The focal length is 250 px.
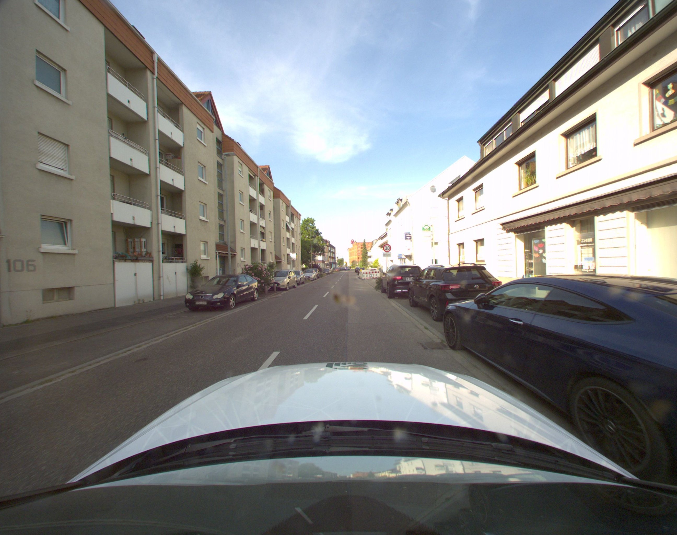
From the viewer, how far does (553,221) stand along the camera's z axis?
9673 mm

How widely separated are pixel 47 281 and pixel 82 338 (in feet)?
14.7

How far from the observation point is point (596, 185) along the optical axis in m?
7.94

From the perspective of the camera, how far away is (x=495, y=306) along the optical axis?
3451mm

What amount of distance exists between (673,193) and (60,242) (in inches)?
730

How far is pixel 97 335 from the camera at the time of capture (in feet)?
21.4

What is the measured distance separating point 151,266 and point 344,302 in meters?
10.5

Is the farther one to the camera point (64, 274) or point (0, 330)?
point (64, 274)

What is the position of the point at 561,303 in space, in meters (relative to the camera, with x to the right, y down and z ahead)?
(2.24, 0.39, 2.60)

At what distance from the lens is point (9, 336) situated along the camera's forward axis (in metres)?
6.68

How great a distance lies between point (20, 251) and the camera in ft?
26.2

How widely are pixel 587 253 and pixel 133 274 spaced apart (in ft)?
62.6

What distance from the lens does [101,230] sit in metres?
10.6

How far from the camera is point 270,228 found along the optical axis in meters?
33.9

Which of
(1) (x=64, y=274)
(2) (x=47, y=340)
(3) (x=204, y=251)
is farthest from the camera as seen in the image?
(3) (x=204, y=251)

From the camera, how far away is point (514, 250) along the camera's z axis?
12.1 meters

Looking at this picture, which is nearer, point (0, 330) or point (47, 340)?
point (47, 340)

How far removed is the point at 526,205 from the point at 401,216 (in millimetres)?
25075

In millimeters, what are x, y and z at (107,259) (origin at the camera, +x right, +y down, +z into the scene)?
(-10119, -270, 10876)

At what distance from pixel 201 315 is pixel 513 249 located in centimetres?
1391

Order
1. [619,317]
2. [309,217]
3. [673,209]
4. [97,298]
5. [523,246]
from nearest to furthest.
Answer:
[619,317], [673,209], [97,298], [523,246], [309,217]

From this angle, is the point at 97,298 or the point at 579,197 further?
the point at 97,298

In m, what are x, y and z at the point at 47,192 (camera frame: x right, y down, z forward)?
(-10.26, -2.53, 8.79)
